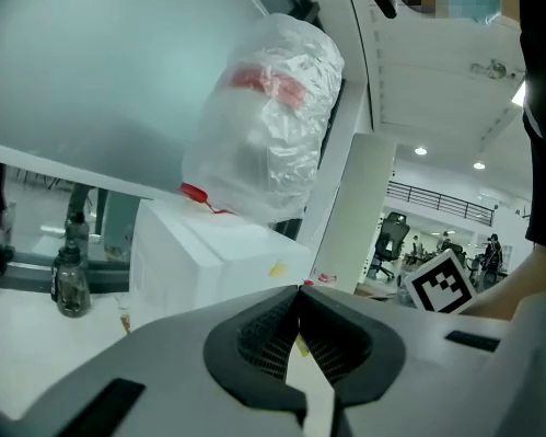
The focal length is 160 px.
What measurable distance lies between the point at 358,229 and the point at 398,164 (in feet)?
13.779

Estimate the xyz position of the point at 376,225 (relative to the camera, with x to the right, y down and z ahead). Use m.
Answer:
(0.933, 0.072, 1.313)

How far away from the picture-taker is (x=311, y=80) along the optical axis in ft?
0.821

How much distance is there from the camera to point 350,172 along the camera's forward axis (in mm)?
1477

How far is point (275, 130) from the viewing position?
0.223 m

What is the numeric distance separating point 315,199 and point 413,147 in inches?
99.10

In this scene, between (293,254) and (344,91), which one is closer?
(293,254)

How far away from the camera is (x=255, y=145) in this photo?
230 millimetres

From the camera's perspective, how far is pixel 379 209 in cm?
130.9

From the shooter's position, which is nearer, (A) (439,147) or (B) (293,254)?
(B) (293,254)

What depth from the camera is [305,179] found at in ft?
0.941

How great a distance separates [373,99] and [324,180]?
1.658 meters

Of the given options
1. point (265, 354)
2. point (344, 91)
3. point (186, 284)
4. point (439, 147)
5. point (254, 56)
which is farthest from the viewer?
point (439, 147)

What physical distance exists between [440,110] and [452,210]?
392.6 centimetres

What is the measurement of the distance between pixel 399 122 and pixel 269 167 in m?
3.393

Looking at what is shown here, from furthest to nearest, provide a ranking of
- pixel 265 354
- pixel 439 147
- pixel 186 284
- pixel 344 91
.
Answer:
pixel 439 147
pixel 344 91
pixel 186 284
pixel 265 354

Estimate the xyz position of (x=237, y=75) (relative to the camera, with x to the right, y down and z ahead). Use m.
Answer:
(-0.073, -0.260, 0.242)

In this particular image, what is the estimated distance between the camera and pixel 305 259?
0.390m

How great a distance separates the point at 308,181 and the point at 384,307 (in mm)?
252

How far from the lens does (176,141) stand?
2.269ft

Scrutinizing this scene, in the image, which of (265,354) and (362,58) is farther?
(362,58)

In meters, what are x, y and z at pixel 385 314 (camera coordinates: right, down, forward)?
(0.052, 0.048, 0.062)

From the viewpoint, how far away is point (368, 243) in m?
1.340
